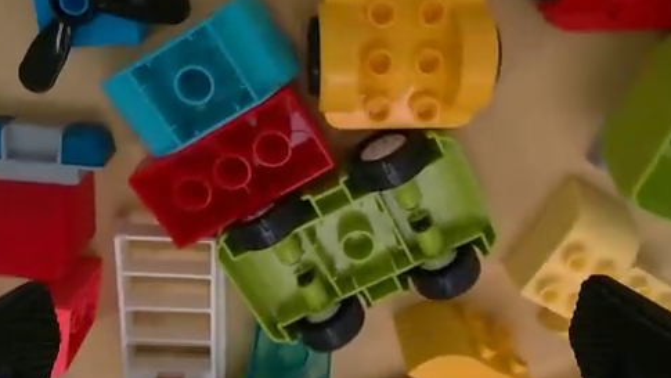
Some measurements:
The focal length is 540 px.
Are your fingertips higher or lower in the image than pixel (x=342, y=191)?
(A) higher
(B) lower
B
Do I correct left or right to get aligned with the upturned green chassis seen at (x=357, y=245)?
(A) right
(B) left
A
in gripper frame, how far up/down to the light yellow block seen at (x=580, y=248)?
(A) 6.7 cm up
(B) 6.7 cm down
B
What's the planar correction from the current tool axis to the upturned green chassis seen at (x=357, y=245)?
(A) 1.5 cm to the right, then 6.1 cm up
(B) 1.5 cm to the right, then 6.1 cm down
B
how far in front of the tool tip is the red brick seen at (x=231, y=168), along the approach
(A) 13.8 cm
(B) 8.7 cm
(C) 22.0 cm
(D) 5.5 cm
B
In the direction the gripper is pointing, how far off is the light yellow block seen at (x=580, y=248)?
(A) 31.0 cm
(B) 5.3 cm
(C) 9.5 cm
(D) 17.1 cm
C
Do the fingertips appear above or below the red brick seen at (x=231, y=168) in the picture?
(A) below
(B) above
A
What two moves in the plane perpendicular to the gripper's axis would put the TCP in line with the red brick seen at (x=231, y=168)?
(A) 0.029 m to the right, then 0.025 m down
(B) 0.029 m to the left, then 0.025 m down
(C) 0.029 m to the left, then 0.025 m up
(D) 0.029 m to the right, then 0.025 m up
B
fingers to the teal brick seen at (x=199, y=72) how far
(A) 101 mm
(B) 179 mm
A
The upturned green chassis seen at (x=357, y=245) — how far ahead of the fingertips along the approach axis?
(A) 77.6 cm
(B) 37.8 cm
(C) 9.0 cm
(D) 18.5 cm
C
